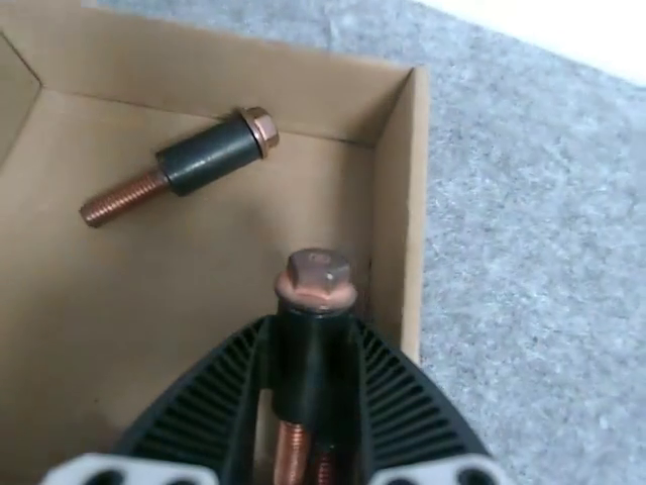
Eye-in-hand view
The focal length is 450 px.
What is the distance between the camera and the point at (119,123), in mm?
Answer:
179
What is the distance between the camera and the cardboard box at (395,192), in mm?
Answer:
148
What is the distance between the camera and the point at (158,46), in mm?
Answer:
149
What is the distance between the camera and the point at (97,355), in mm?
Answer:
151
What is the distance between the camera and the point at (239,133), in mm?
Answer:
165
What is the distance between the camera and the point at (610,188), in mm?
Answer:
199
